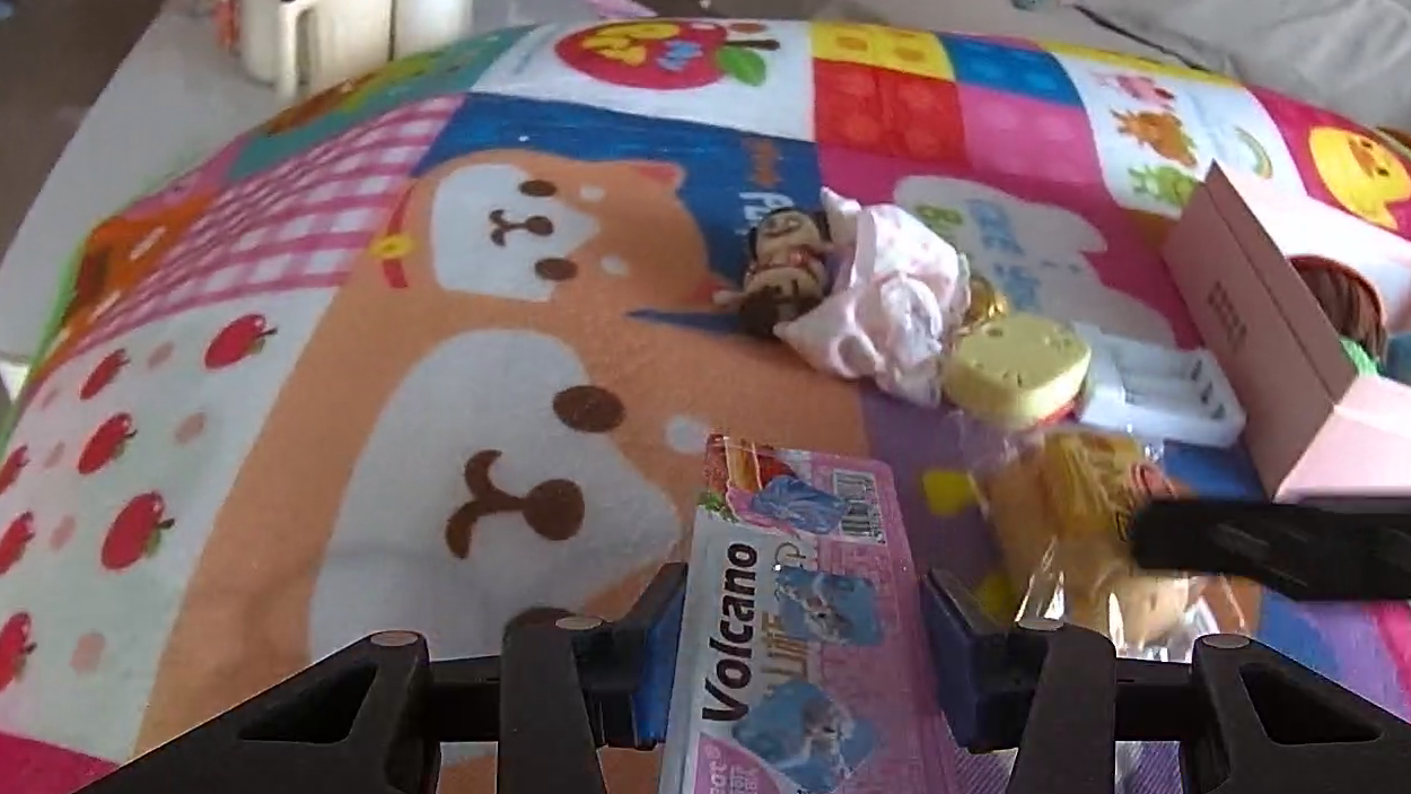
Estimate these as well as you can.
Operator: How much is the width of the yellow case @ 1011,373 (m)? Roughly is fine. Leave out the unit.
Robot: 0.05
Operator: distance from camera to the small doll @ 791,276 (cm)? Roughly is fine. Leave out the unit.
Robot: 30
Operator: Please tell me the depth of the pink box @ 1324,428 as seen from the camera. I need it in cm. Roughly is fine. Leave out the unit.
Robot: 28
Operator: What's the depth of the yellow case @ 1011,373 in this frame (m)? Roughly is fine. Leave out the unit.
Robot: 0.29
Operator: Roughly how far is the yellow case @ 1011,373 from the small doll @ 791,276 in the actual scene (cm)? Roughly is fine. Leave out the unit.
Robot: 9
